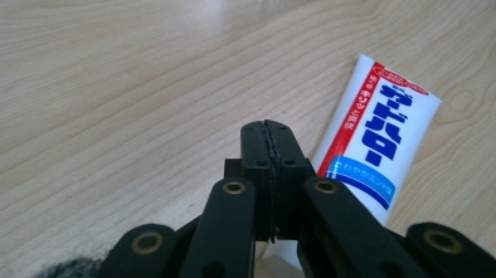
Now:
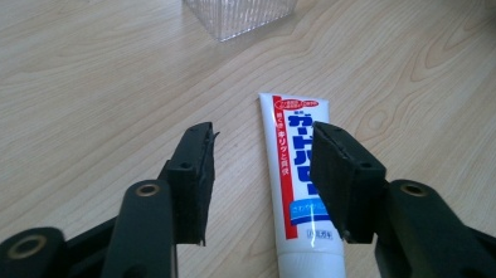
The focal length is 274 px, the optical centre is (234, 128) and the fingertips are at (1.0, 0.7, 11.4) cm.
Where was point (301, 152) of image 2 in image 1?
[379, 120]
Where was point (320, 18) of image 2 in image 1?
out of view
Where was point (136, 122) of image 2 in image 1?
[164, 73]
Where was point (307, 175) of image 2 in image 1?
[375, 143]
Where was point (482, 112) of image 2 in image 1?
out of view
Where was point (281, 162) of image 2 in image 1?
[349, 116]
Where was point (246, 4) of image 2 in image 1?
out of view
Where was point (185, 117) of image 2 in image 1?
[224, 73]
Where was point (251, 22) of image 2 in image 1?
out of view
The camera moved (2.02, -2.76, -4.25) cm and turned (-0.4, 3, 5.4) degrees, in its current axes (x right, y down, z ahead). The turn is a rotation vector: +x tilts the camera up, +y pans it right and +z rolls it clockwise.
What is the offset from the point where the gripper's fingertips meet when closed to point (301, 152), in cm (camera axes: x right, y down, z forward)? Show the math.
In image 1: (379, 120)
Lens distortion: small
With the camera's turn undone = (379, 120) rotated by (0.4, -3, -5.4) degrees = (360, 106)
Parallax in x = 360 - 301 = 59 px
Pixels from centre = 360 - 234 = 126 px
Depth = (focal length * move right - pixels from centre * move ahead) / parallax = (274 * 2.02 - 126 * (-4.25)) / 59 = (553.48 - (-535.5)) / 59 = 1088.98 / 59 = 18.5 cm
Right of the camera = (x - centre x) * depth / focal length = (301 - 234) * 18.5 / 274 = 4.5 cm
Down from the camera = (y - centre y) * depth / focal length = (152 - 128) * 18.5 / 274 = 1.6 cm
From the fingertips = (right, down, depth) - fingertips = (4.5, 1.6, 18.5) - (1.0, 0.7, 11.4) = (3.5, 0.9, 7.1) cm
Is that point where the fingertips would close? no
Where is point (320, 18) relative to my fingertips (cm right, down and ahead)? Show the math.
In image 1: out of view, so can't triangulate
Estimated depth ~ 29.5 cm
Right of the camera ~ 9.3 cm
Down from the camera ~ -12.0 cm
From the fingertips = (right, down, depth) - fingertips = (9.3, -12.0, 29.5) - (1.0, 0.7, 11.4) = (8.3, -12.7, 18.1) cm
Is that point where the fingertips would close? no
